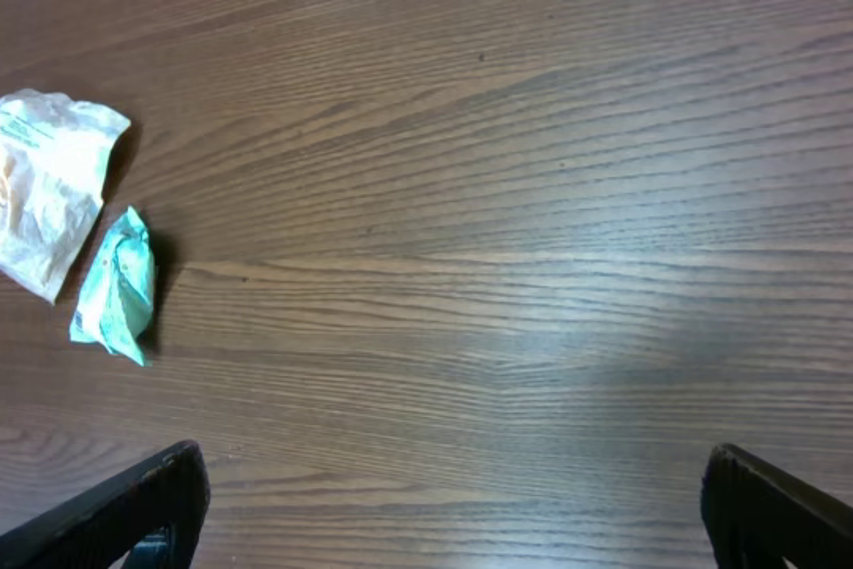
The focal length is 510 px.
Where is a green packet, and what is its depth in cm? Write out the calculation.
Position in the image: (114, 310)
Endpoints: (106, 348), (143, 224)
Size in pixels = √((143 − 106)² + (348 − 224)²) = 129 px
Actual size ≈ 10.9 cm
Depth = focal length × actual size / size in pixels = 510 × 10.9 / 129 = 43.1 cm
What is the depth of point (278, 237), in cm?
41.1
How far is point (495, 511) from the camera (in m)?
0.345
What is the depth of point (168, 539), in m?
0.083
